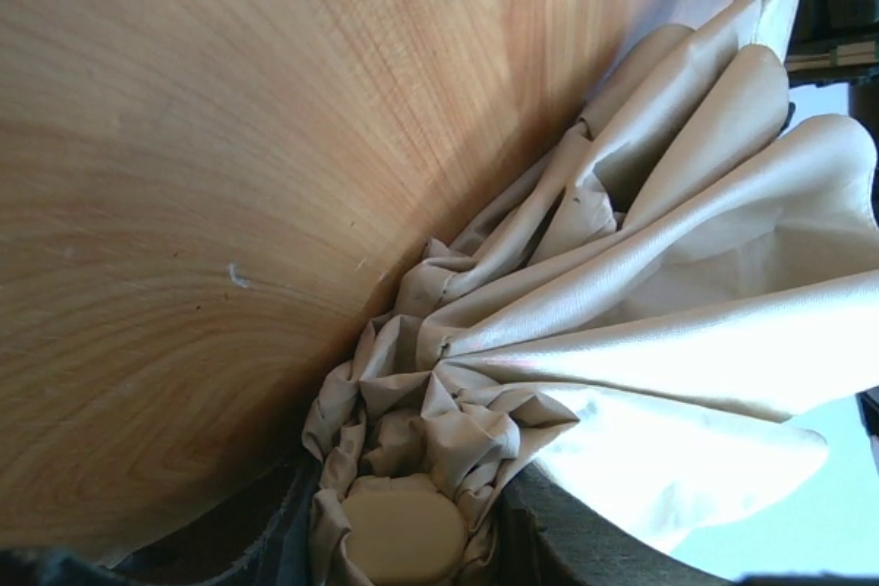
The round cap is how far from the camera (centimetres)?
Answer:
Depth: 10 cm.
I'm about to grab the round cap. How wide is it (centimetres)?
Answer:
Probably around 2 cm.
